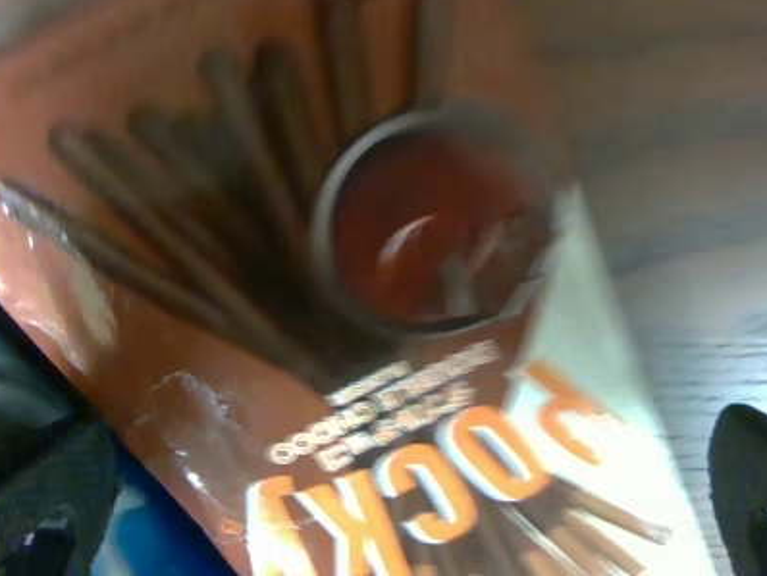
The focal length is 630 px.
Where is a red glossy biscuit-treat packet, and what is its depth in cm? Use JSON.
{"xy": [241, 182], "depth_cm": 7.7}
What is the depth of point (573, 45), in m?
0.101
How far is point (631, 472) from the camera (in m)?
0.103
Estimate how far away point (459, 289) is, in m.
0.085
